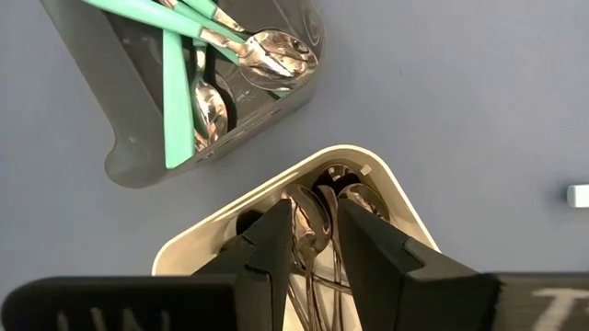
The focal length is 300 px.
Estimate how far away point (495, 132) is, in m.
0.204
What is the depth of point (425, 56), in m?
0.209
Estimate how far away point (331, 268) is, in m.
0.217
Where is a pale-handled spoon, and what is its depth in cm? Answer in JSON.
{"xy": [179, 123], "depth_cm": 19.9}
